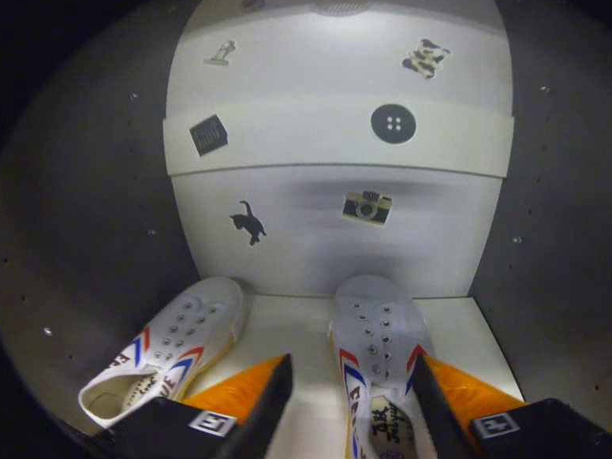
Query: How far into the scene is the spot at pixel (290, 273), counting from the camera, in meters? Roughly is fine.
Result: Close to 0.29 meters.
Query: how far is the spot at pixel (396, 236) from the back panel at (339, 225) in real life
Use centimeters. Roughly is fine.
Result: Best guess: 6 centimeters.
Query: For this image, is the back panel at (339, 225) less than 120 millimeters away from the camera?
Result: no
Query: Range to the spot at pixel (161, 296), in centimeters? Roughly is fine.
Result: 24 centimeters from the camera.
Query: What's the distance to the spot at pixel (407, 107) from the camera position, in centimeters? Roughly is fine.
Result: Roughly 19 centimeters.
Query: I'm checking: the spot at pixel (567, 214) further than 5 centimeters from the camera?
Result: yes
